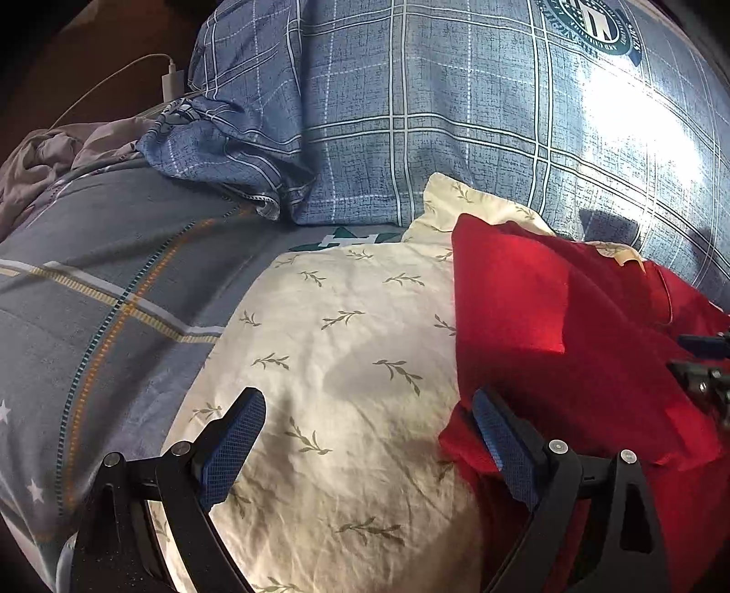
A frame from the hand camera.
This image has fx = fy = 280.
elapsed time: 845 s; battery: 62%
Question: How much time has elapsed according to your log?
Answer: 845 seconds

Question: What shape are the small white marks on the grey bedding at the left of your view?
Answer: They are shaped like stars.

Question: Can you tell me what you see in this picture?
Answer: A gripper is reaching over a bed with a blue plaid pillow or cushion at the back, a cream cloth item with a leaf print, and a red piece of fabric lying on it.

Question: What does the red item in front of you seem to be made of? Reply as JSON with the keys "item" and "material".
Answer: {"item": "red item", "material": "fabric"}

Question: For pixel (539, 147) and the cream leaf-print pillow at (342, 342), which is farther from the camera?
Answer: pixel (539, 147)

